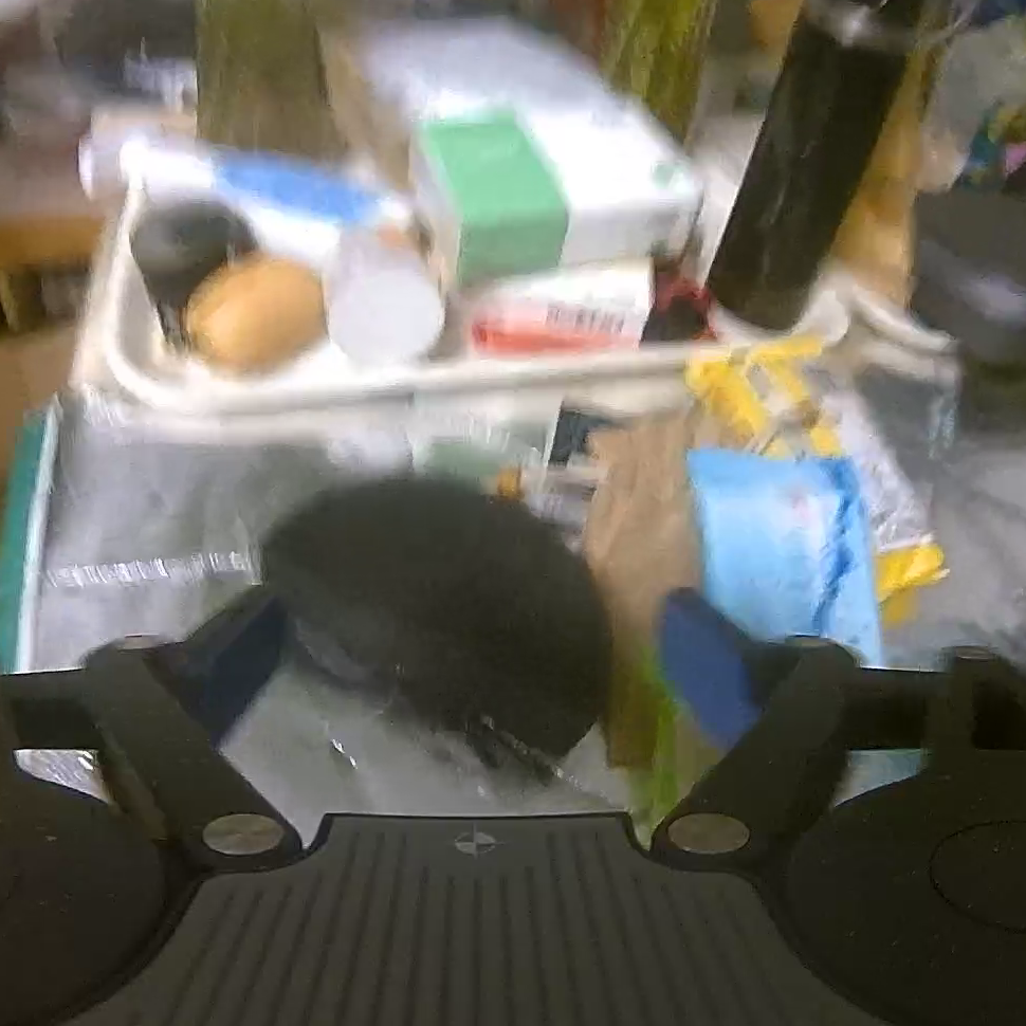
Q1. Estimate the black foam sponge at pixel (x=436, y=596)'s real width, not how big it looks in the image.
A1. ~8.1 centimetres

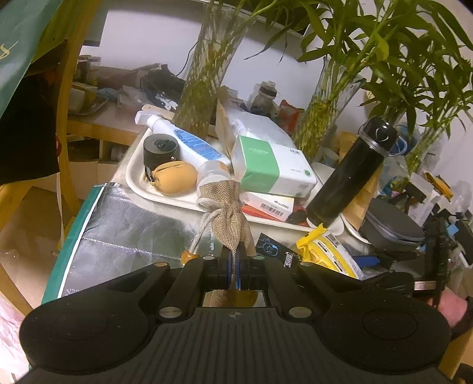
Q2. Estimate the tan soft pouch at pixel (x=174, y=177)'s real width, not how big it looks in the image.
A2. ~6.3 centimetres

